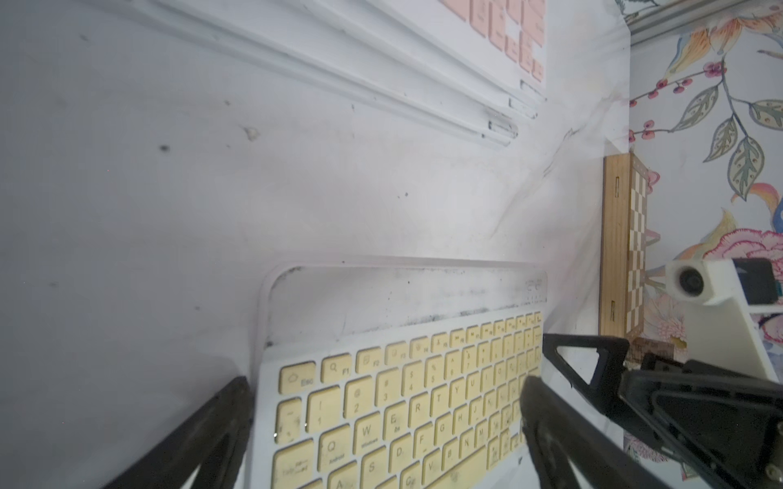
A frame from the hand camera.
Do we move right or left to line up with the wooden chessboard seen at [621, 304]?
The answer is right.
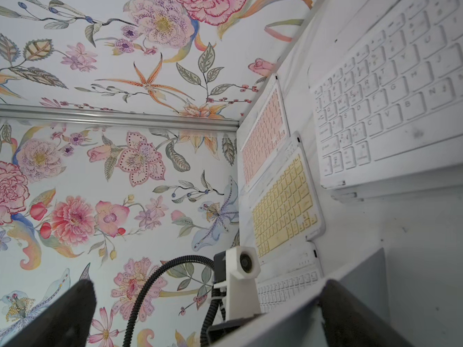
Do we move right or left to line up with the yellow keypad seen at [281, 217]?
The answer is right.
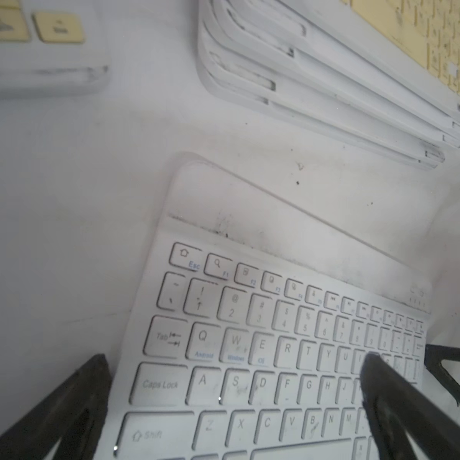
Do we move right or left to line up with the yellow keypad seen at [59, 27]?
The answer is left.
